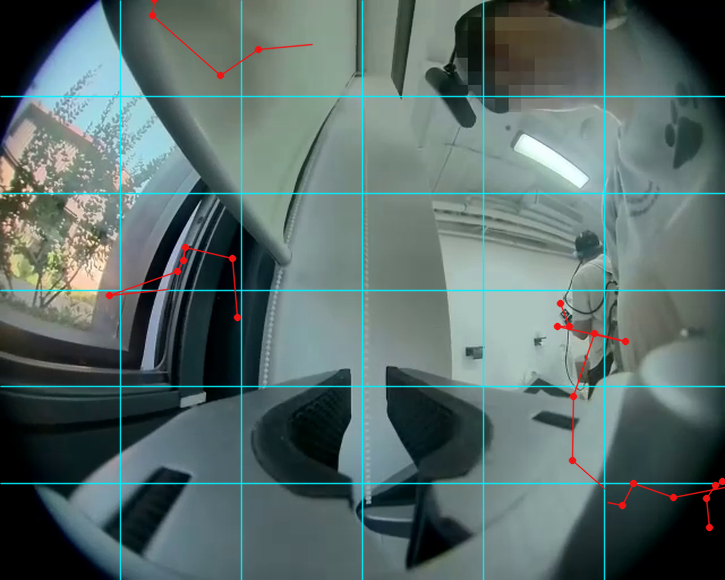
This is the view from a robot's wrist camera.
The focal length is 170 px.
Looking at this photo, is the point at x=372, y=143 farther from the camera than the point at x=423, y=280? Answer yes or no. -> Yes.
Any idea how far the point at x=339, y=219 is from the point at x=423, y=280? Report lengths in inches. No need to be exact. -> 6
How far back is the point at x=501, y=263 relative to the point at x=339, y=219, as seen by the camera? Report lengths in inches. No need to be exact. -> 64
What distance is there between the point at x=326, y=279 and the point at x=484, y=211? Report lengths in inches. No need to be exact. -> 82
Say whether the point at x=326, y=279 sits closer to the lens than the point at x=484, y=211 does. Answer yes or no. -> Yes.
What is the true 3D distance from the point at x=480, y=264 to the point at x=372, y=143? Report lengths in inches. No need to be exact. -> 84
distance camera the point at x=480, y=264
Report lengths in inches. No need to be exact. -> 74
